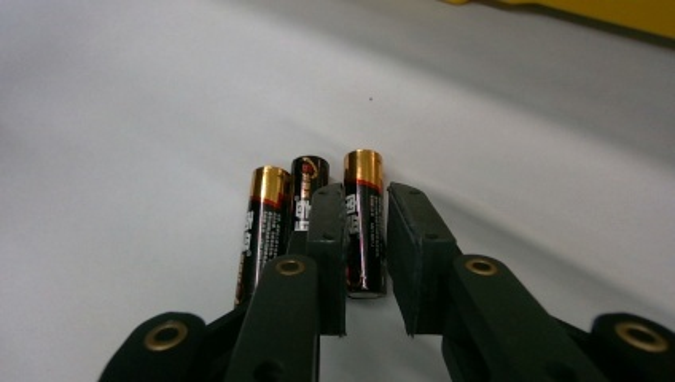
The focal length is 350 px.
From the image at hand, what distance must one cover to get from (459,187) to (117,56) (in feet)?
0.591

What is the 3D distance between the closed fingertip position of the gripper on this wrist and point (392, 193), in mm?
23

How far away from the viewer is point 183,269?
4.74 inches

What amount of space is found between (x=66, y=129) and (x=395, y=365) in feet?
0.567

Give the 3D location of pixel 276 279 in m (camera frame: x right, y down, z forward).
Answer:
(-0.011, 0.016, 0.064)

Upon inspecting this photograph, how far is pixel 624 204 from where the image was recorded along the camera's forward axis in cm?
11.2

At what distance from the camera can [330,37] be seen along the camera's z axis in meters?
0.164

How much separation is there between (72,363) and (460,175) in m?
0.144

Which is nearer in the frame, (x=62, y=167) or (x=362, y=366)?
(x=362, y=366)

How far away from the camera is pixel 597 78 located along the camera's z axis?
0.443 ft

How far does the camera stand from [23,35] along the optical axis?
19.6cm

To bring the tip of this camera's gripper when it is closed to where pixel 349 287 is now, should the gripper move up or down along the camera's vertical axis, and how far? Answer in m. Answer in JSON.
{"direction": "down", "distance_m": 0.018}

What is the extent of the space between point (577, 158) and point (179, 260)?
14.5 centimetres

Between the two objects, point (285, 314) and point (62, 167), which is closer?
point (285, 314)

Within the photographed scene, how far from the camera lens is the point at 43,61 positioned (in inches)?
7.22

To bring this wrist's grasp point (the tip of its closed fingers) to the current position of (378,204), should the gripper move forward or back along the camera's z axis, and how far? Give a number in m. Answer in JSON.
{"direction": "back", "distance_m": 0.017}

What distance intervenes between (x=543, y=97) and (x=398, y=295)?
10.3 centimetres

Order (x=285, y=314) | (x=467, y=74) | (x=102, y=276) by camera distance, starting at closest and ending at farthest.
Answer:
(x=285, y=314) < (x=102, y=276) < (x=467, y=74)

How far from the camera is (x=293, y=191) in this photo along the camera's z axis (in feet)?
0.349

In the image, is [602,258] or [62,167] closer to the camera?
[602,258]

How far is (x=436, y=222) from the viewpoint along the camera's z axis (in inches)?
3.00

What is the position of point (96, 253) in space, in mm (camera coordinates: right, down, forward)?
(-89, 24, 128)

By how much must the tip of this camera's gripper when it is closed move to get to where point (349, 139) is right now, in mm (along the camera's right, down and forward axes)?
(-4, -27, 24)

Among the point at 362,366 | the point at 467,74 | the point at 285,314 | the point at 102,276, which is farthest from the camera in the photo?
the point at 467,74

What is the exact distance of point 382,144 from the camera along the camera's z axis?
134 mm

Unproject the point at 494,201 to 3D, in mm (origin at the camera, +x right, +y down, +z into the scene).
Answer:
(54, 4, 118)
